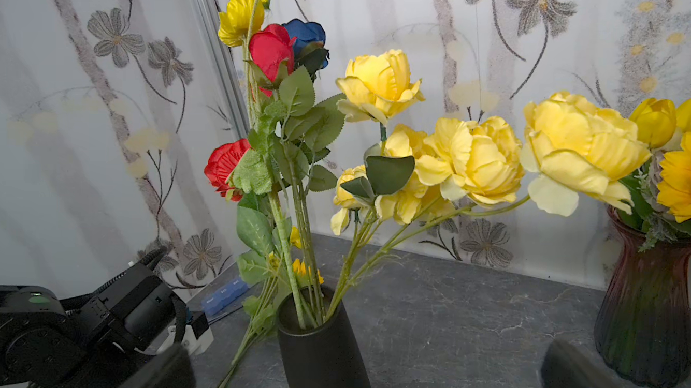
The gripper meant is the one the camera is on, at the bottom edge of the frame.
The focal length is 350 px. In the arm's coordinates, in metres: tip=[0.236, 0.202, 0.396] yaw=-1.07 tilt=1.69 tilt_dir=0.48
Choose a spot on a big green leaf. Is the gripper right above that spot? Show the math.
Big green leaf: at (387, 170)
Going straight down, the gripper lands: below the image
Offset right in the image ≈ 0.015 m
Offset up in the image ≈ 0.139 m
Image right, in the arm's axes = (cos(yaw), sin(yaw)) = (cos(-1.07), sin(-1.07)) = (0.480, -0.877)
Image up, in the arm's axes = (-sin(yaw), cos(yaw)) = (0.877, 0.480)
Move = offset right × image right + offset up × image up = 0.015 × (0.480, -0.877) + 0.139 × (0.877, 0.480) = (0.129, 0.054) m
New position = tip + move = (0.236, 0.202) + (0.129, 0.054) = (0.365, 0.256) m
Distance to move = √(0.129² + 0.054²) = 0.140 m
Lined up (within 0.02 m)? 0.140 ≥ 0.02, so no
